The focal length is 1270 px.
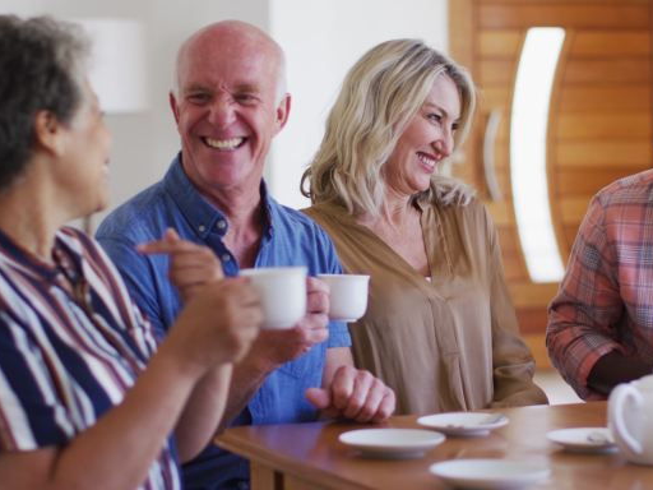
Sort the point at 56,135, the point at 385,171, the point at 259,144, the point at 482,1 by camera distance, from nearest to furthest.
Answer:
the point at 56,135, the point at 259,144, the point at 385,171, the point at 482,1

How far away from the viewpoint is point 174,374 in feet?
4.80

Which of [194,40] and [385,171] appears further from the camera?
[385,171]

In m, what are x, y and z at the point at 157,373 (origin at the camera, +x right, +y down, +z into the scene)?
(-0.19, 0.15, 1.46)

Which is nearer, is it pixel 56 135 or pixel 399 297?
pixel 56 135

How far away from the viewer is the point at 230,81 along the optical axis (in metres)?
2.43

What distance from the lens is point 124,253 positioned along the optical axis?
89.6 inches

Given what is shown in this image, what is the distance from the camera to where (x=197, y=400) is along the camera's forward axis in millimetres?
1773

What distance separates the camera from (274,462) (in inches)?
74.5

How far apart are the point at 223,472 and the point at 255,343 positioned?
0.35m

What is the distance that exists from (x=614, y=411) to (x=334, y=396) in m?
0.56

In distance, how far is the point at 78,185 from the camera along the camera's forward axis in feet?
5.21

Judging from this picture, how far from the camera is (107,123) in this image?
4.40 meters

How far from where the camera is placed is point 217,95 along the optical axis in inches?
95.6

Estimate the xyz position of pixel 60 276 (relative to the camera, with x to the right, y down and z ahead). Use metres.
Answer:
(-0.33, 0.04, 1.62)

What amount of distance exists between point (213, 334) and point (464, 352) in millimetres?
1419

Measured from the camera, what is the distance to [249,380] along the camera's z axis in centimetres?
214

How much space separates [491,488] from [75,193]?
24.9 inches

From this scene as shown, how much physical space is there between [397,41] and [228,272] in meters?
0.89

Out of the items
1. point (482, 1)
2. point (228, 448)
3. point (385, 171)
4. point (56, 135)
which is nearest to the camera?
point (56, 135)

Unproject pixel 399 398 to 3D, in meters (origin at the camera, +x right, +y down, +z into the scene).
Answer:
(0.16, 0.33, 2.75)

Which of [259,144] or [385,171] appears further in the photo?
[385,171]

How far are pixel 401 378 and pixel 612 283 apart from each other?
54 centimetres
